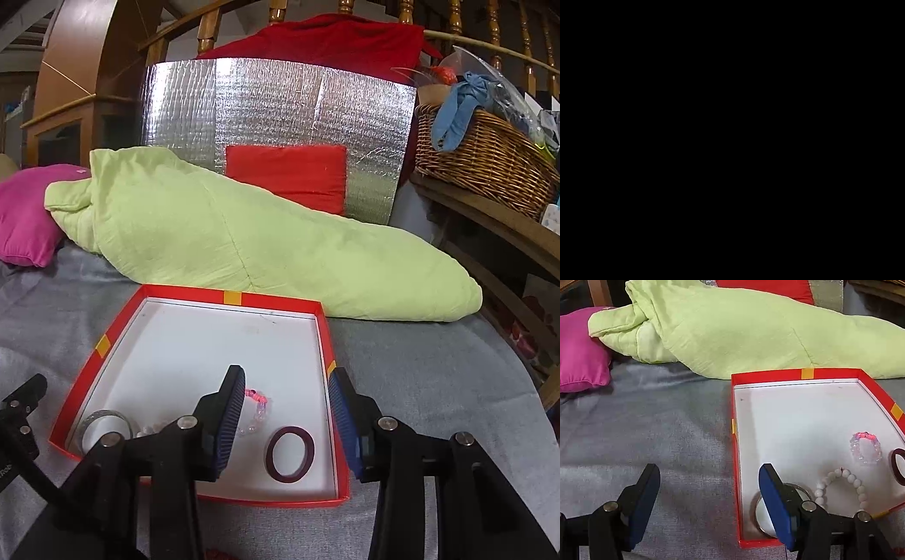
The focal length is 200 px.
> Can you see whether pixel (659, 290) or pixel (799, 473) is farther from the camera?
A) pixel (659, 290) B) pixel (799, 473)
A
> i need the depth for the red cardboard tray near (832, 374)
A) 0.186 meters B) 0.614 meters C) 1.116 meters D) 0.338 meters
D
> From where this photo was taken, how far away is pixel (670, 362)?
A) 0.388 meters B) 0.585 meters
A
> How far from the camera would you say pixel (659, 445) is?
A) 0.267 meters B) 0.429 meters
A
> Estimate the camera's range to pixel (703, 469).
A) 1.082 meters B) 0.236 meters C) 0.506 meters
B
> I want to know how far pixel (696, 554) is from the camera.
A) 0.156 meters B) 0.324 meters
A
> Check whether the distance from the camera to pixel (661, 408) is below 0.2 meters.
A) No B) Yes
A
